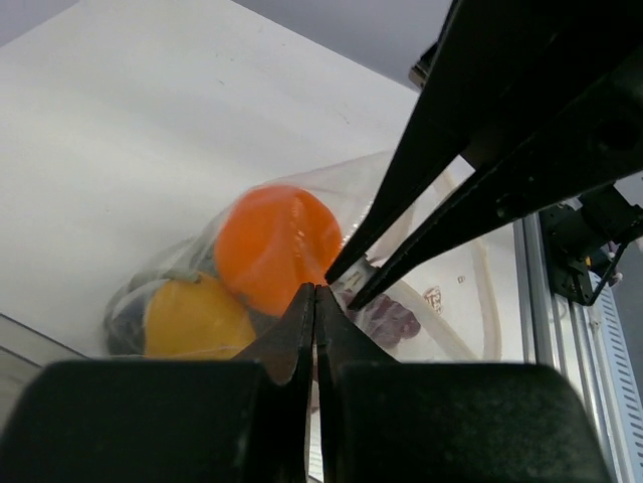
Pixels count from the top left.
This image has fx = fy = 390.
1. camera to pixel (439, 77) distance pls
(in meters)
0.10 meters
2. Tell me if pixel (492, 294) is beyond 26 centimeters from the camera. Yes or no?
yes
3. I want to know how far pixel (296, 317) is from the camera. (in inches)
4 inches
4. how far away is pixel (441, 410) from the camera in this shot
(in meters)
0.03 meters
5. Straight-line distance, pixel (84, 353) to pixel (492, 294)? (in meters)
0.45 meters
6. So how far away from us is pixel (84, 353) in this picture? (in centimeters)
31 centimeters
